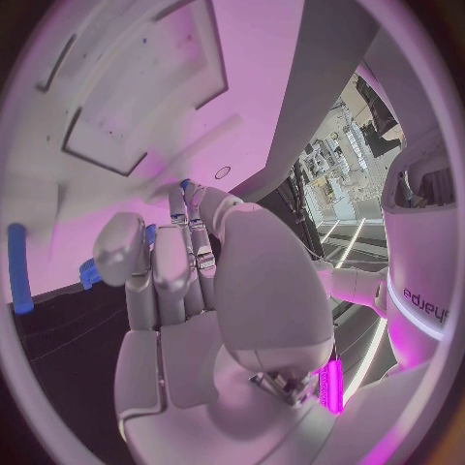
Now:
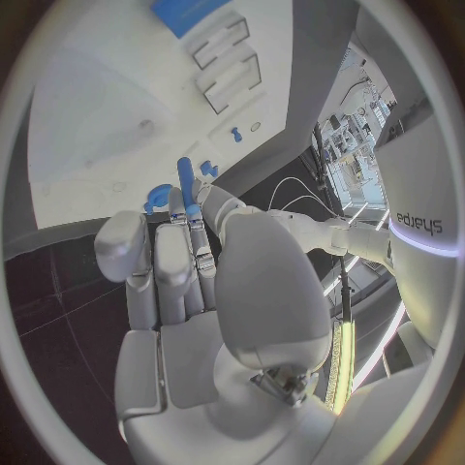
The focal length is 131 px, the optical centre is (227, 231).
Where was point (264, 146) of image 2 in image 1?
[237, 190]
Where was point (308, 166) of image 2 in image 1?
[286, 198]
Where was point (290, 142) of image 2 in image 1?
[268, 180]
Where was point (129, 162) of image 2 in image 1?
[34, 253]
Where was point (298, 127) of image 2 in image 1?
[281, 163]
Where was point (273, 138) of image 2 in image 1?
[249, 179]
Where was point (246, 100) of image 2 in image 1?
[202, 133]
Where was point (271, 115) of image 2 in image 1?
[248, 154]
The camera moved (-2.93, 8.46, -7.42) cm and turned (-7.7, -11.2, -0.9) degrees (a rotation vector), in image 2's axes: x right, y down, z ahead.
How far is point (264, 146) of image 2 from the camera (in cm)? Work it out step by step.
Match in image 1: (237, 190)
Lens distortion: too large to triangulate
Estimated depth: about 33.2 cm
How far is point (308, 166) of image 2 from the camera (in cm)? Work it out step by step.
Match in image 1: (286, 198)
Lens distortion: too large to triangulate
Estimated depth: about 63.1 cm
